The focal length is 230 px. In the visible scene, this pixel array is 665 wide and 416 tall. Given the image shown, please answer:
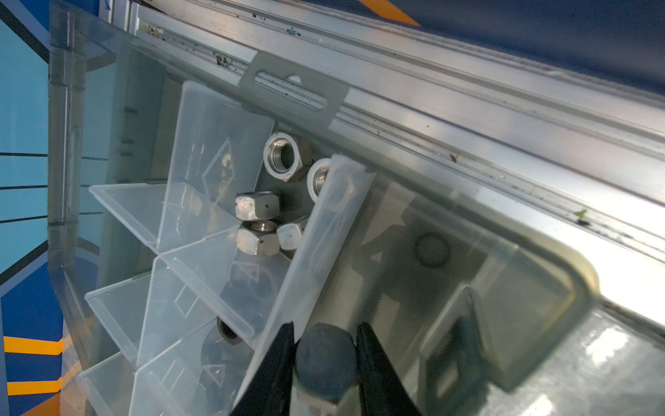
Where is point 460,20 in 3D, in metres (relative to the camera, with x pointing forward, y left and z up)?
(0.121, -0.071, 0.088)

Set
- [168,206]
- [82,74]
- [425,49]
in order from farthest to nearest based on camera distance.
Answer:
[82,74] > [425,49] > [168,206]

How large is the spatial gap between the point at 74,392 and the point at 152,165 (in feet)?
1.488

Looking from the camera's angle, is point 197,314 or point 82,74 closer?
point 197,314

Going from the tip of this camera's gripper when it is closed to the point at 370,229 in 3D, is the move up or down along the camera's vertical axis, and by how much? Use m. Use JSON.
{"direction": "up", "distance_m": 0.037}

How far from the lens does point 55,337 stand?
1.135 ft

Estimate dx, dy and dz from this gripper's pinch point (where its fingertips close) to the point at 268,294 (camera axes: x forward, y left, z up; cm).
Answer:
(1.7, 2.6, 0.9)

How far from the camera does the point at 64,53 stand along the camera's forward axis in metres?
0.223

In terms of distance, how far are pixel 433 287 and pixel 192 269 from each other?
111mm

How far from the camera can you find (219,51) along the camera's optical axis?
17.9 cm

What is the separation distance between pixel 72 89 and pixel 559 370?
0.403 metres

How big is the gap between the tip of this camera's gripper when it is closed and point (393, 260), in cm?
4.8

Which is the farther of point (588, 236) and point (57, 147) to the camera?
point (57, 147)

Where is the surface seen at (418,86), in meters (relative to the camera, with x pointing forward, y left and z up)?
(0.148, -0.060, 0.068)

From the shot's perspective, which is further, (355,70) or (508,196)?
(355,70)

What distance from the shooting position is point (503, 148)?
11.3 centimetres

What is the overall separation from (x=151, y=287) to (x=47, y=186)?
28.8 cm

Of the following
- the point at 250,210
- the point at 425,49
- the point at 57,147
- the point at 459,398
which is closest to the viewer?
the point at 459,398

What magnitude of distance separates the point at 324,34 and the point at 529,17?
12.1 cm

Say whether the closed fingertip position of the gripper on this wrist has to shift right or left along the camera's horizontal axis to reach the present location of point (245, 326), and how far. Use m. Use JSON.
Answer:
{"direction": "left", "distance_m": 0.030}

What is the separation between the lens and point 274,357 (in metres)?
0.074

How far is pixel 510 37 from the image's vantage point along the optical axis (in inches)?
4.63

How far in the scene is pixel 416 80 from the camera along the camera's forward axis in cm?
14.9

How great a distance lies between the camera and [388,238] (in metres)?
0.116

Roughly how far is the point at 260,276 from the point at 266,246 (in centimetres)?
1.6

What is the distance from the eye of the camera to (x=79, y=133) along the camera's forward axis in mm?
232

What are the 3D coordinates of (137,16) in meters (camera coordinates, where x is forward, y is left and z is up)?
(0.213, 0.171, 0.159)
